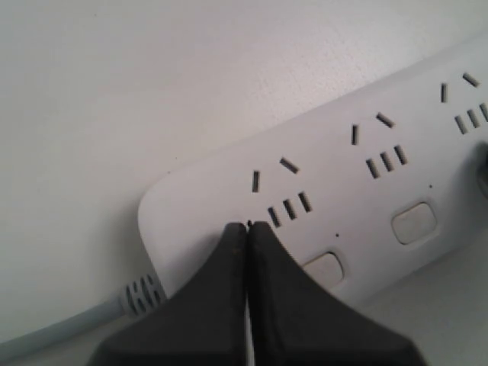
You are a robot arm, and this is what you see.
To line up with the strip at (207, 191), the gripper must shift left.
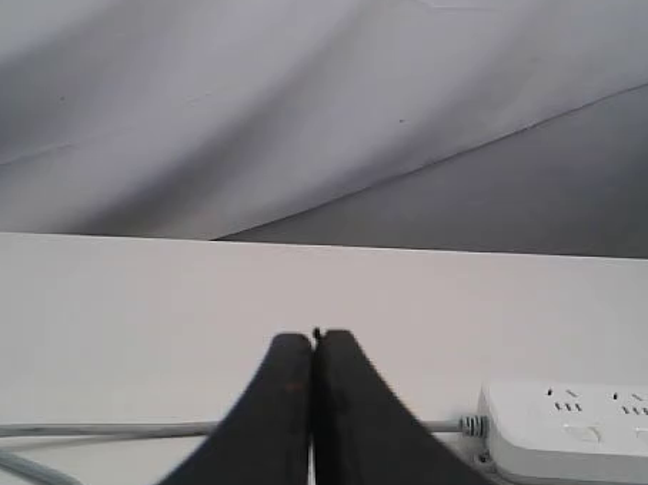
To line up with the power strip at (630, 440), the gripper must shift right.
